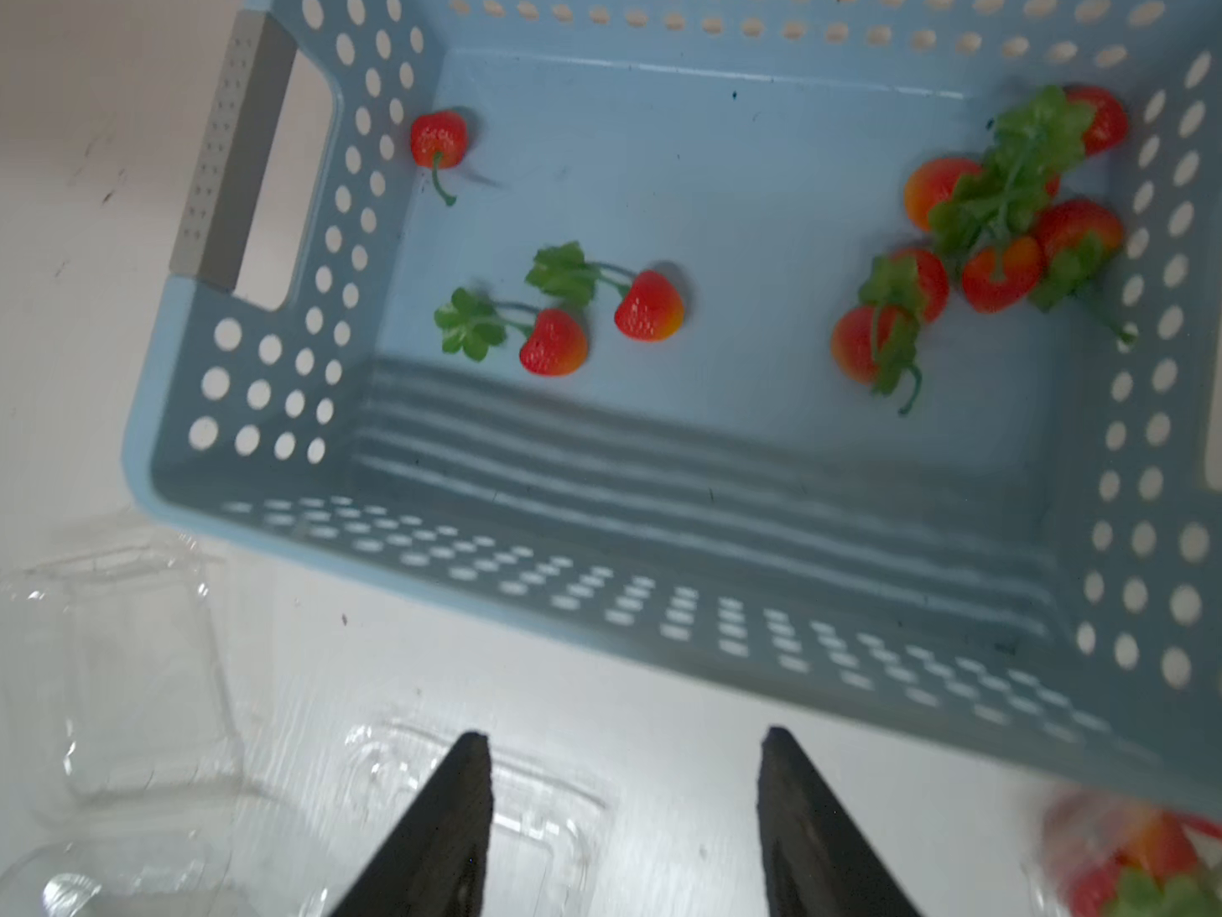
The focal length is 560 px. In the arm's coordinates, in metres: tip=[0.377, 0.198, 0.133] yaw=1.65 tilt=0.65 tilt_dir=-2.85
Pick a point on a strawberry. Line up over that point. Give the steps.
Strawberry: pixel (440, 141)
Where the gripper would land: (657, 649)
Error right in the image ≈ -0.087 m
Error up in the image ≈ 0.191 m
Image right, in the arm's axes = (cos(yaw), sin(yaw)) = (cos(1.65), sin(1.65)) = (-0.079, 0.997)
Image up, in the arm's axes = (-sin(yaw), cos(yaw)) = (-0.997, -0.079)
Move = error right × image right + error up × image up = -0.087 × (-0.079, 0.997) + 0.191 × (-0.997, -0.079) = (-0.184, -0.102) m
New position = tip + move = (0.377, 0.198) + (-0.184, -0.102) = (0.193, 0.096) m
Length of the move = √((-0.184)² + (-0.102)²) = 0.210 m
Lined up already (within 0.02 m)? 0.210 ≥ 0.02, so no
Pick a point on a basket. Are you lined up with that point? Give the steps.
Basket: pixel (988, 574)
Where the gripper would land: (657, 649)
Error right in the image ≈ 0.115 m
Error up in the image ≈ 0.028 m
Image right, in the arm's axes = (cos(yaw), sin(yaw)) = (cos(1.65), sin(1.65)) = (-0.079, 0.997)
Image up, in the arm's axes = (-sin(yaw), cos(yaw)) = (-0.997, -0.079)
Move = error right × image right + error up × image up = 0.115 × (-0.079, 0.997) + 0.028 × (-0.997, -0.079) = (-0.037, 0.112) m
New position = tip + move = (0.377, 0.198) + (-0.037, 0.112) = (0.340, 0.310) m
Length of the move = √((-0.037)² + 0.112²) = 0.118 m
Lined up (within 0.02 m)? 0.118 ≥ 0.02, so no
